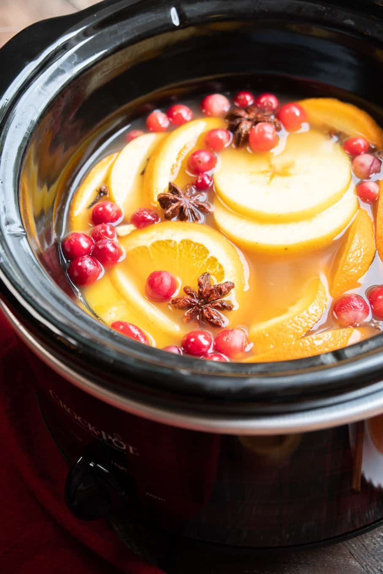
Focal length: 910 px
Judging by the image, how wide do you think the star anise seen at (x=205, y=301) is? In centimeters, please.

3.0 cm.

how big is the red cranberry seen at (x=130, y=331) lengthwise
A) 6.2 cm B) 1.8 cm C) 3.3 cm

B

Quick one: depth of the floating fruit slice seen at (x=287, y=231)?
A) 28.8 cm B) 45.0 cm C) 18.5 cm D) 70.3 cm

B

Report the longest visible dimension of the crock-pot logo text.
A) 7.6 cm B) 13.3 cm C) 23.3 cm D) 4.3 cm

D

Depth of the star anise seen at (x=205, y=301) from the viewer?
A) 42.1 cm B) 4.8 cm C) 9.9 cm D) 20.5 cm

A

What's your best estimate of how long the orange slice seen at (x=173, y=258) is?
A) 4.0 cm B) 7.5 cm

B

